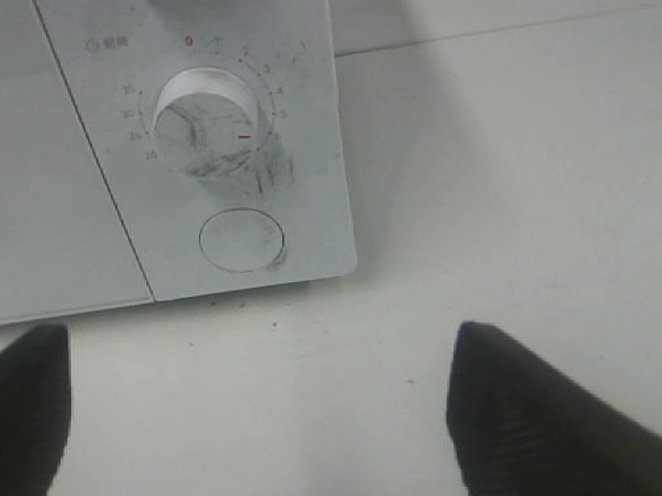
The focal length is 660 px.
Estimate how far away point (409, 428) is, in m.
0.24
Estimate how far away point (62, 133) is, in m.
0.24
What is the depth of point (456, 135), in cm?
38.8
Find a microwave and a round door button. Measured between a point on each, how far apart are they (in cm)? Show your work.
Microwave: pixel (90, 93), depth ~ 23.4 cm
Round door button: pixel (241, 240), depth ~ 27.5 cm
Difference across the image ~ 7.6 cm
Depth difference = 27.5 - 23.4 = 4.1 cm
Straight-line distance = sqrt(difference across the image**2 + depth difference**2) = sqrt(7.6**2 + 4.1**2) = 8.6 cm
